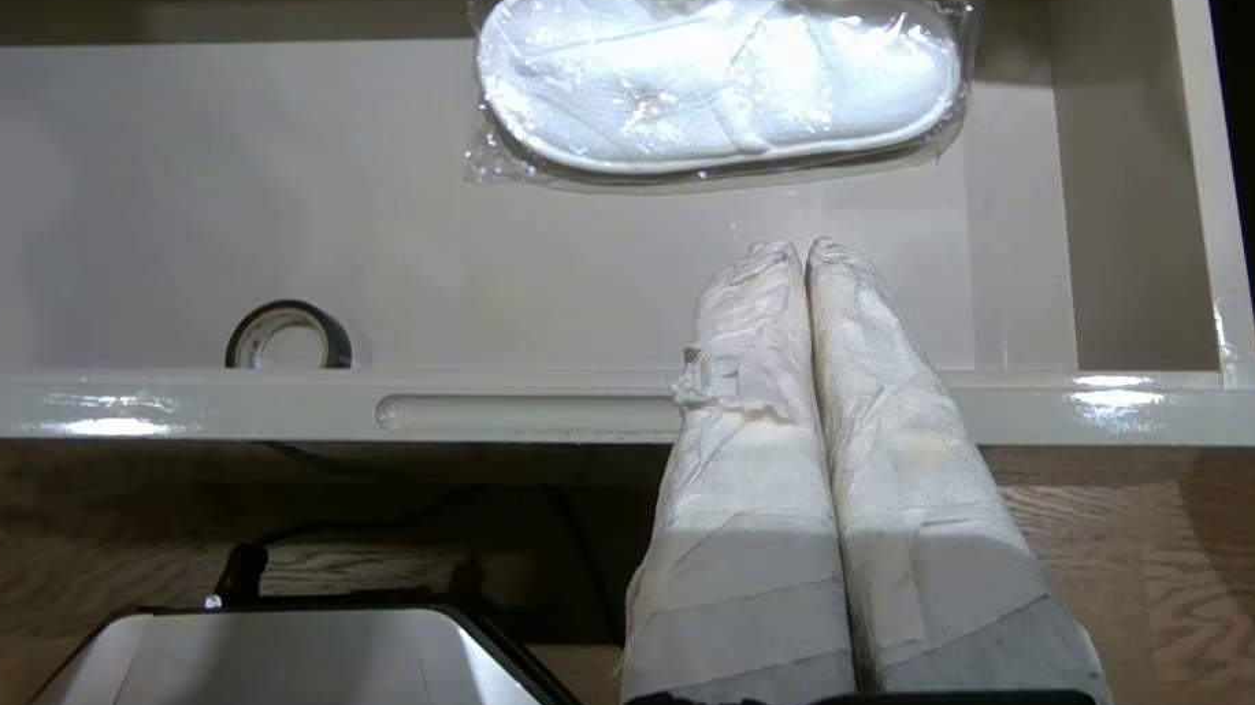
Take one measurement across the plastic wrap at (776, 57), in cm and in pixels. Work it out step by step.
Real size ≈ 28.5 cm
Edge pixels: (476, 64), (972, 54)
Size in the image = √((972 - 476)² + (64 - 54)²) = 496 px
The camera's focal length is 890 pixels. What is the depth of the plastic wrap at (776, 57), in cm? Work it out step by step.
Depth = focal length × real size / size in the image = 890 × 28.5 / 496 = 51.1 cm
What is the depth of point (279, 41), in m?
0.547
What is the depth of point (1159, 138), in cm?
40.0
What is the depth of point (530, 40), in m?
0.506
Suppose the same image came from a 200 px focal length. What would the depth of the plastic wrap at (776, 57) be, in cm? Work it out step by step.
Depth = focal length × real size / size in the image = 200 × 28.5 / 496 = 11.5 cm
